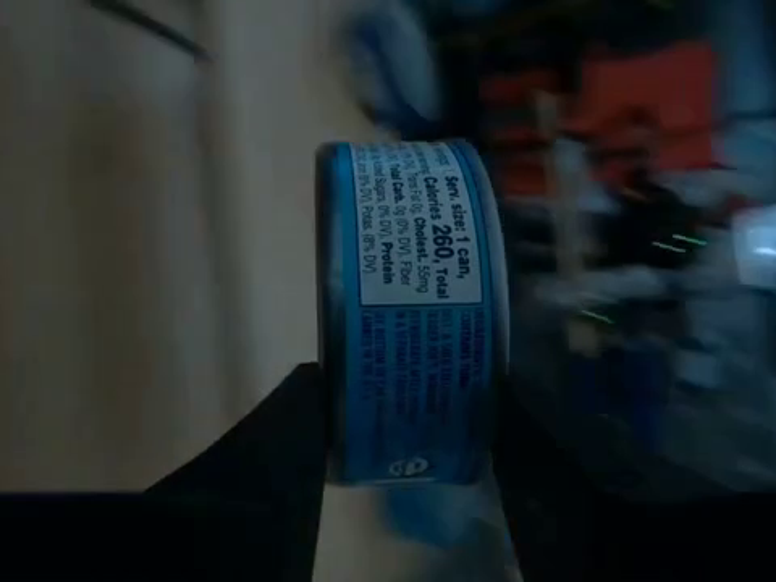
I'm wondering how far the side label @ (406, 437) is from the blue-labelled tin @ (406, 307). Answer: About 2.4 centimetres apart.
Is the side label @ (406, 437) more than 1 centimetre wide, edge to edge? Answer: yes
The blue-labelled tin @ (406, 307) less wide than 2 centimetres? Answer: no
What's the camera's distance to the side label @ (406, 437)? Answer: Roughly 9.6 centimetres.
What is the real-world size of the blue-labelled tin @ (406, 307) at its longest? Answer: About 7.0 centimetres.
Along whichever side is longest, how long is the side label @ (406, 437)? Answer: Around 6.8 centimetres long.
